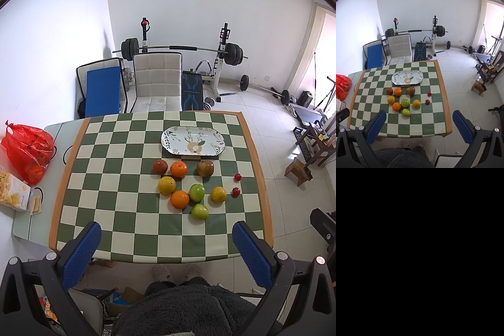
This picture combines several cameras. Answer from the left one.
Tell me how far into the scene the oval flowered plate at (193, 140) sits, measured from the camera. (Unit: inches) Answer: ~26.7in
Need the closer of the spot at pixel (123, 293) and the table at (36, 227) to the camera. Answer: The table at (36, 227)
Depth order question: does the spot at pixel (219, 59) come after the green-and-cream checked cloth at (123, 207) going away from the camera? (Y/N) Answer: Y
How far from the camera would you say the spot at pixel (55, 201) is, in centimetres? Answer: ~53.4cm
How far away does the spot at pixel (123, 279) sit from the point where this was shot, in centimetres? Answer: ~96.8cm
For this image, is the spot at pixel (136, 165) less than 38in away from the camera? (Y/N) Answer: Y
